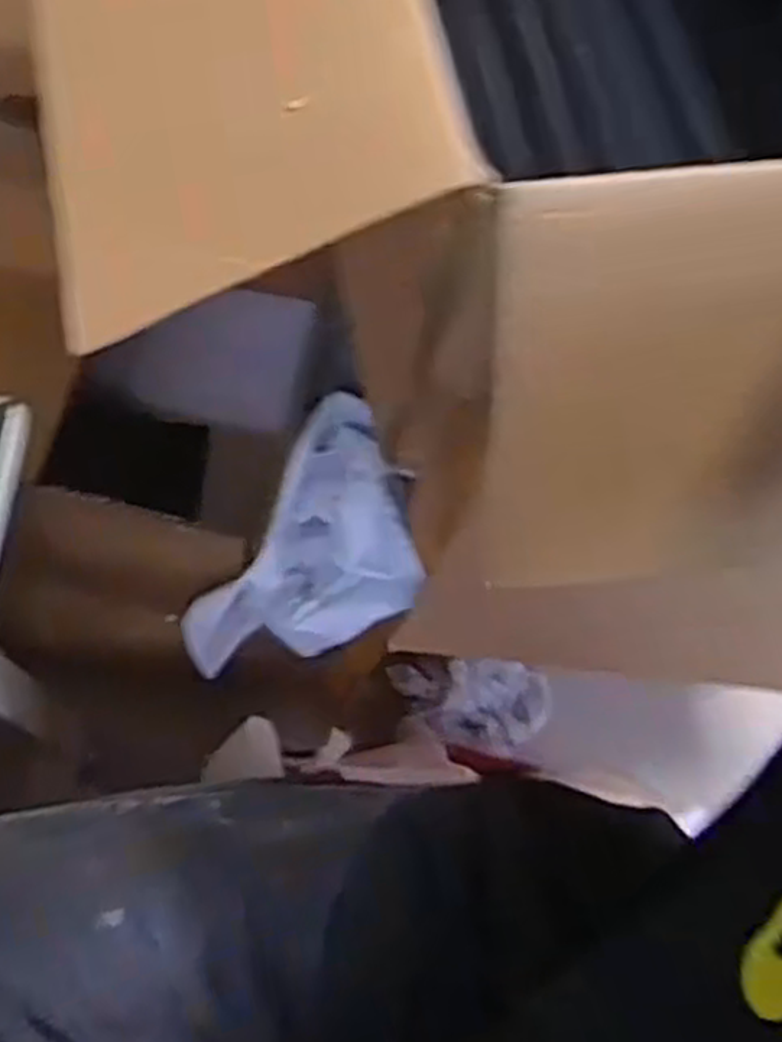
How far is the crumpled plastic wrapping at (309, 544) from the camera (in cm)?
73.7
